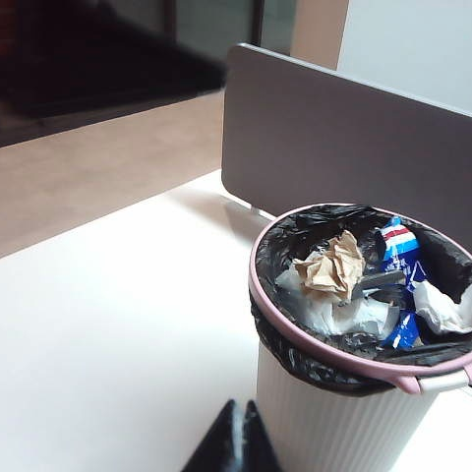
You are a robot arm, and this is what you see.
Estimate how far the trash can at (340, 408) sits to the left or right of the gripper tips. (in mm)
right: 59mm
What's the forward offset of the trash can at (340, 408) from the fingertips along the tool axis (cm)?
19.9cm
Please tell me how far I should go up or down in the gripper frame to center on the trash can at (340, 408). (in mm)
down: 259mm
